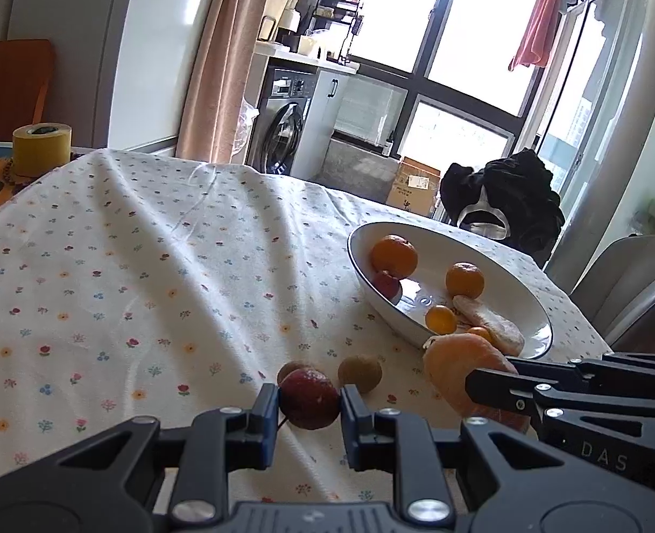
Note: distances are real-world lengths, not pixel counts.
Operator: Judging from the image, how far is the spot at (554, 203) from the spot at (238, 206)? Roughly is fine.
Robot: 1.16 m
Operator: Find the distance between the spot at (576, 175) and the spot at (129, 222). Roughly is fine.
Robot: 1.69 m
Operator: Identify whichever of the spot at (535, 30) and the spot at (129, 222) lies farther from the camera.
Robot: The spot at (535, 30)
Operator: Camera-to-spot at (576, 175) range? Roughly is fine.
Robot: 1.43 m
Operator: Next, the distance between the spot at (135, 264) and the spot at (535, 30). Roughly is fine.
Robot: 2.24 m
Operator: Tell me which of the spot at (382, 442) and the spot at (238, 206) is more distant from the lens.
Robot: The spot at (238, 206)
